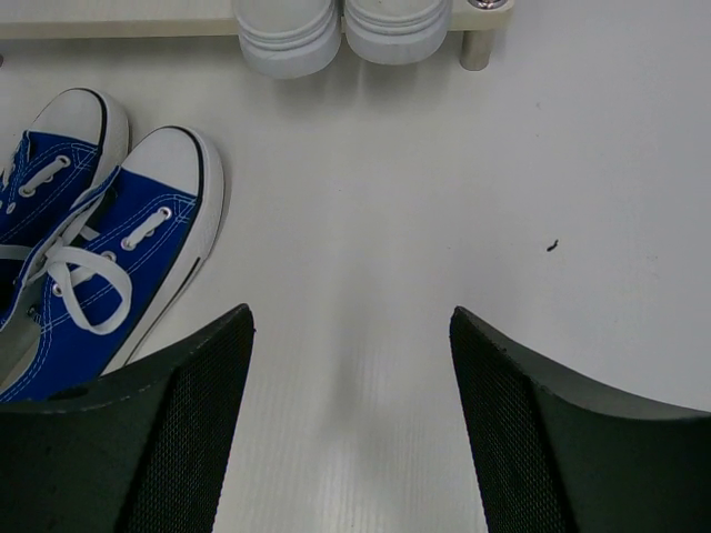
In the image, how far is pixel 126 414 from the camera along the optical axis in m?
0.070

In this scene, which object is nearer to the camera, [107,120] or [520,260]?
[520,260]

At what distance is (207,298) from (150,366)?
24.2 centimetres

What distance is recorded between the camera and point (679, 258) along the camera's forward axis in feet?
0.980

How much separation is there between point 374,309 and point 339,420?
0.259ft

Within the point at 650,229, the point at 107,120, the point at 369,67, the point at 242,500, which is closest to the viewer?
the point at 242,500

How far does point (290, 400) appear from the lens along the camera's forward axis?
297mm

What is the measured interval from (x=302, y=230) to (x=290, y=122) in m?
0.098

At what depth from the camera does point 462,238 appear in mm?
318

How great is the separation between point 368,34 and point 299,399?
0.241m

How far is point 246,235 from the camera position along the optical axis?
0.337 m

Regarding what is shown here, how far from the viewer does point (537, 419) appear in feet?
0.263

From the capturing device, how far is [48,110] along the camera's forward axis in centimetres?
34.3

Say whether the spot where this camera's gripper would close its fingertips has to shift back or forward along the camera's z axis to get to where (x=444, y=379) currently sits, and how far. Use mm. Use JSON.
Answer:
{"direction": "forward", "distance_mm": 142}

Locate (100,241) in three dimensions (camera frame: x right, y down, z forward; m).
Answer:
(-0.174, -0.017, 0.292)

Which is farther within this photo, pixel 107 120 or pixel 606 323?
pixel 107 120

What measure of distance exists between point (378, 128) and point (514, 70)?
0.406 feet

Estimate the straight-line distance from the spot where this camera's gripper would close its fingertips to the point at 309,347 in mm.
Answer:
165

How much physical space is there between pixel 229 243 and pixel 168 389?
0.262m

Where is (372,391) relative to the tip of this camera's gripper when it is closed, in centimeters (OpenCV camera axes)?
(1.3, 6.7, 14.4)

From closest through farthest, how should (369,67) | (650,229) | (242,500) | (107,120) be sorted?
(242,500)
(650,229)
(107,120)
(369,67)

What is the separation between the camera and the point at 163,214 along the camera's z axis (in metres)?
0.301

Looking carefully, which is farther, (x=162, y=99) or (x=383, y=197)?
(x=162, y=99)

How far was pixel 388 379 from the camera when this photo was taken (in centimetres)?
29.5

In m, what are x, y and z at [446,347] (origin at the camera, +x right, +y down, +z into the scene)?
(0.061, 0.055, 0.297)

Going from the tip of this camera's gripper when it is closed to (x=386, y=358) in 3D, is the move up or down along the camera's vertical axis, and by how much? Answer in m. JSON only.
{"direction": "down", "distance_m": 0.045}

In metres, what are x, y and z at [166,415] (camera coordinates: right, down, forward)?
(-0.037, 0.029, 0.084)
